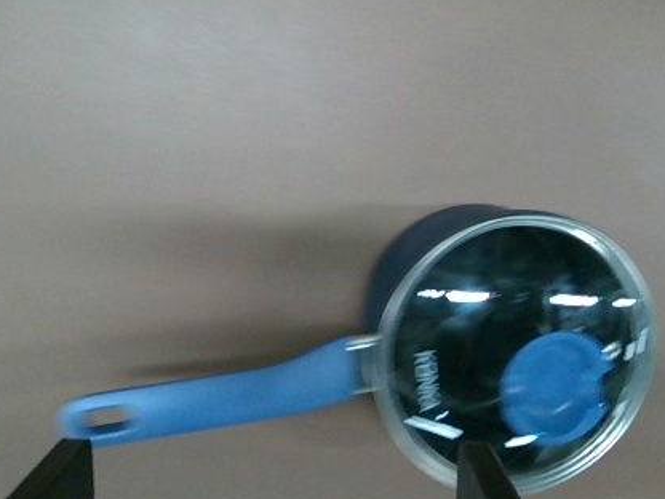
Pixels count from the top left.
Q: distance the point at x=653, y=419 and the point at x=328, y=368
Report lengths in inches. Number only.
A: 11.4
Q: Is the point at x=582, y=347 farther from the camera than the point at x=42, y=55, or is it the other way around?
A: point at x=42, y=55
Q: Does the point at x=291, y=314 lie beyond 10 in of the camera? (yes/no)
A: Yes.
